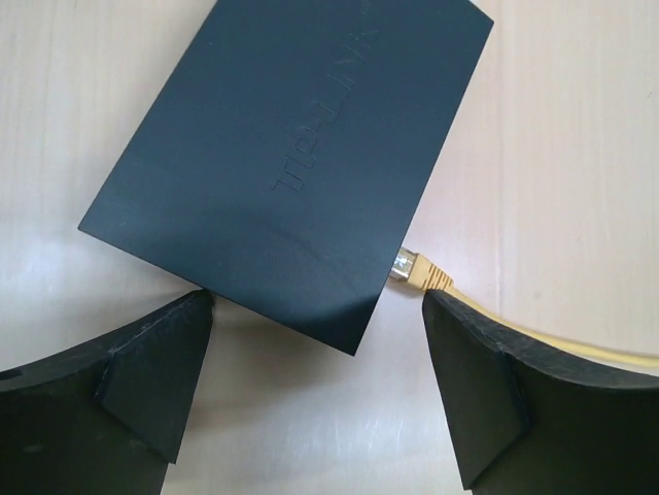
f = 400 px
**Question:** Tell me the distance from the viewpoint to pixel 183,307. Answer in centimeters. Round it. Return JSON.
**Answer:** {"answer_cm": 13}

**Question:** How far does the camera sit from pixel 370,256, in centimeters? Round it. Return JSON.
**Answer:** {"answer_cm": 14}

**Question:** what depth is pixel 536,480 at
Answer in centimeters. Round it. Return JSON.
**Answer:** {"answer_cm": 7}

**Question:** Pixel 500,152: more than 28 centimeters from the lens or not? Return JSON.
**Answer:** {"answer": false}

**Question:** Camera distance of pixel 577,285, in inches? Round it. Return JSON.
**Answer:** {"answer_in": 9}

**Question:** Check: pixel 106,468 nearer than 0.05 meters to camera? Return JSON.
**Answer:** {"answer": false}

